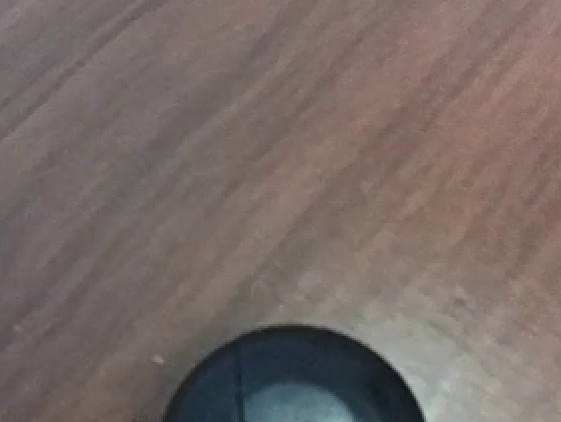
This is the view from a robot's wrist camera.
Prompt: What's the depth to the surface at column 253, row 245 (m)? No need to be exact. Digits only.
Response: 0.12

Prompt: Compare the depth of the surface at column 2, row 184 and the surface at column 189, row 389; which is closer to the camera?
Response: surface at column 189, row 389

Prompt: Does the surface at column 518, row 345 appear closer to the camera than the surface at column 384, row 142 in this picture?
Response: yes

